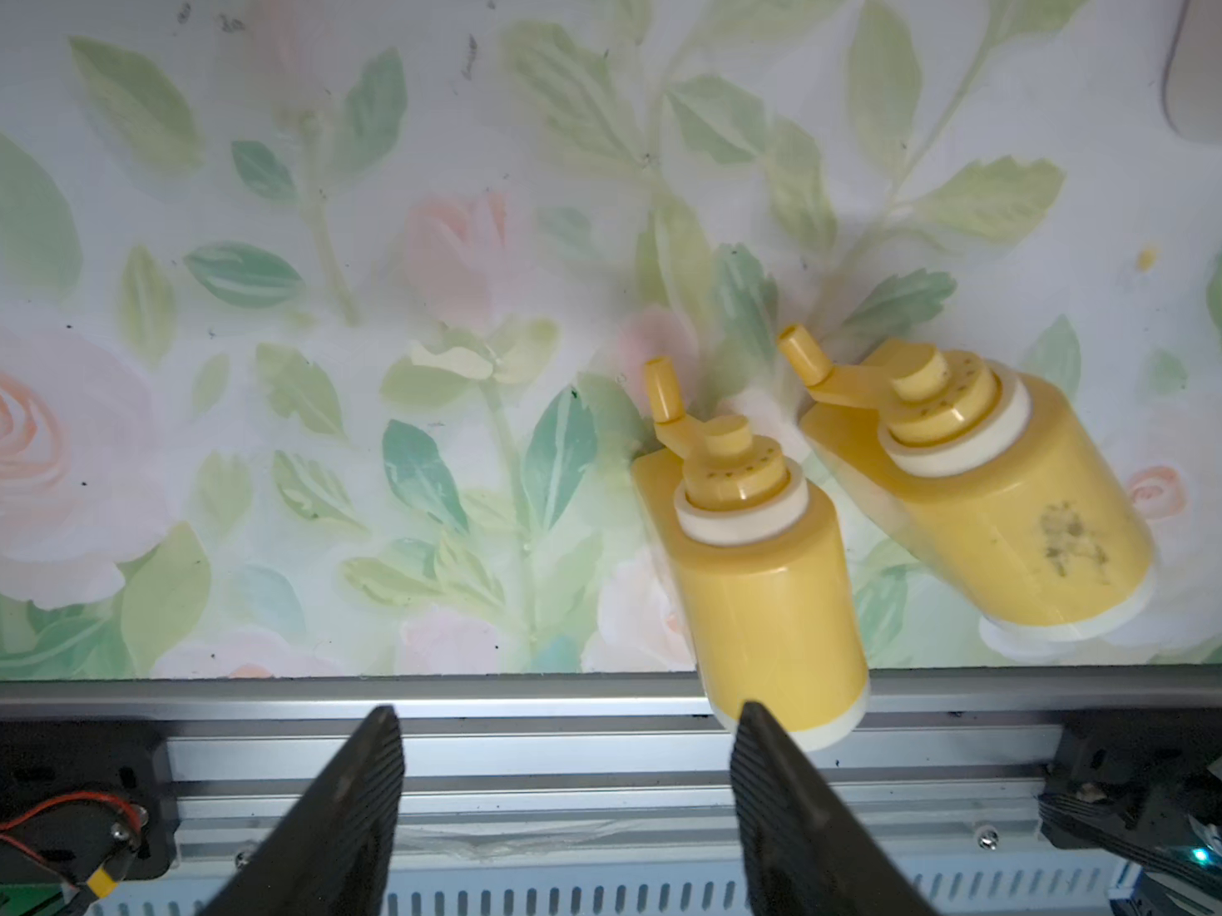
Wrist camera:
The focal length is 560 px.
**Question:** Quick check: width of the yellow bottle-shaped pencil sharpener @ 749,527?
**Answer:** Roughly 0.044 metres.

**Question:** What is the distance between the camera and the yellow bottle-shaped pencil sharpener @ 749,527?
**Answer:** Roughly 0.141 metres.

